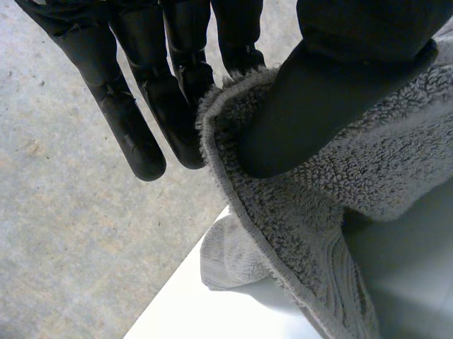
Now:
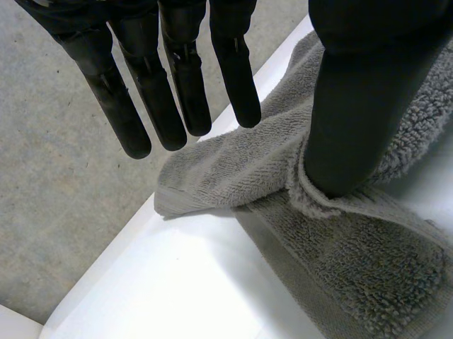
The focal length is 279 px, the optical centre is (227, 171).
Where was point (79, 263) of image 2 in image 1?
[120, 324]
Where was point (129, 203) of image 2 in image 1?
[169, 261]
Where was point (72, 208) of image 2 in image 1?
[115, 268]
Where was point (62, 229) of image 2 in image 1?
[105, 290]
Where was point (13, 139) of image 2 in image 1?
[64, 203]
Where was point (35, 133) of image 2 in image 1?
[83, 197]
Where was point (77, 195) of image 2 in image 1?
[120, 255]
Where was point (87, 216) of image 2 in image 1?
[129, 275]
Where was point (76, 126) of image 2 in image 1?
[120, 188]
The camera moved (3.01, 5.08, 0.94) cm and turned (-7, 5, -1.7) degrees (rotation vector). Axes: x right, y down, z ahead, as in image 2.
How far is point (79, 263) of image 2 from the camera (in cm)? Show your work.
Match in image 1: (120, 324)
Lens distortion: small
Without the rotation = (120, 324) rotated by (7, -5, 1.7) degrees = (94, 284)
Parallax in y = 284 - 263 = 21 px
Pixels from centre = 284 - 171 = 113 px
Depth = (focal length × move down - pixels from centre × move ahead) / parallax = (279 × 5.08 - 113 × 0.94) / 21 = (1417.32 - 106.22) / 21 = 1311.1 / 21 = 62.4 cm
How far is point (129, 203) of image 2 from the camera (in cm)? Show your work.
Match in image 1: (169, 261)
Lens distortion: small
Without the rotation = (169, 261) rotated by (7, -5, 1.7) degrees = (143, 224)
Parallax in y = 224 - 203 = 21 px
Pixels from centre = 224 - 171 = 53 px
Depth = (focal length × move down - pixels from centre × move ahead) / parallax = (279 × 5.08 - 53 × 0.94) / 21 = (1417.32 - 49.82) / 21 = 1367.5 / 21 = 65.1 cm
